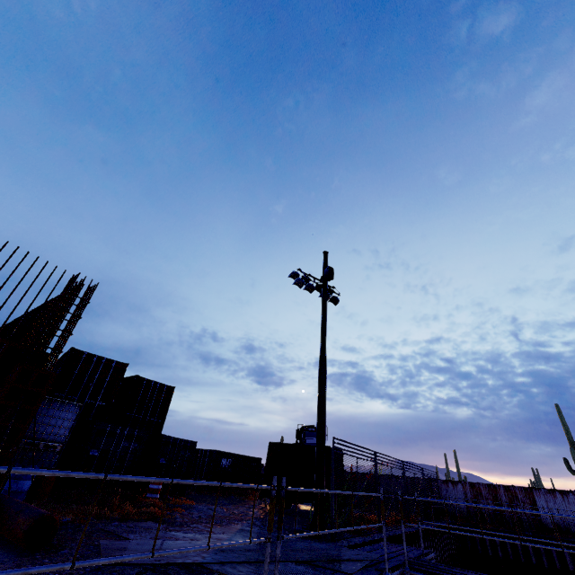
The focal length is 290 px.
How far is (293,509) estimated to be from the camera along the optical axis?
1517cm

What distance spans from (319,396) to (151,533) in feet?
21.0

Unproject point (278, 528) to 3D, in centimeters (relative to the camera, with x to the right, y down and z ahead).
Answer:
(-12, 299, 356)

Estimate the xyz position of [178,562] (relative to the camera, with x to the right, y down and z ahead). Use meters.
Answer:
(-1.79, 4.52, 4.72)

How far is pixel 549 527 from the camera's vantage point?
17.3m

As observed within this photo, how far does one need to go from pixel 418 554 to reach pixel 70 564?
9209 millimetres

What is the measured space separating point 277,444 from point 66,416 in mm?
8807

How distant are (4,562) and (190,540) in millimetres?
3334

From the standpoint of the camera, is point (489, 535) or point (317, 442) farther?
point (489, 535)

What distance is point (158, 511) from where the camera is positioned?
29.4 ft

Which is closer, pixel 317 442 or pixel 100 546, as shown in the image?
pixel 100 546

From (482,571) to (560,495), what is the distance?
22.2ft

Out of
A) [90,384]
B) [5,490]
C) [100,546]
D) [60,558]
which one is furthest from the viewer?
[90,384]

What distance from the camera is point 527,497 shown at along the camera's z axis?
18.5 meters

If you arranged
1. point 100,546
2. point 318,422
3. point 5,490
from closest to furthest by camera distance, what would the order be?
1. point 100,546
2. point 5,490
3. point 318,422

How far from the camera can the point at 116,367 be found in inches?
522

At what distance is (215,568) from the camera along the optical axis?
473 cm

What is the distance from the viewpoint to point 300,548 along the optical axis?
261 inches

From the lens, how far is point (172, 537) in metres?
6.38

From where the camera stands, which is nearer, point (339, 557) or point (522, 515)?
point (339, 557)

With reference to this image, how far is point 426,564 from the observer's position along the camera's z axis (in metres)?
6.57

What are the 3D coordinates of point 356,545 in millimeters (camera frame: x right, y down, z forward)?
(1900, 7142, 7949)

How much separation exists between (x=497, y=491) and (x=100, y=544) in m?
24.2
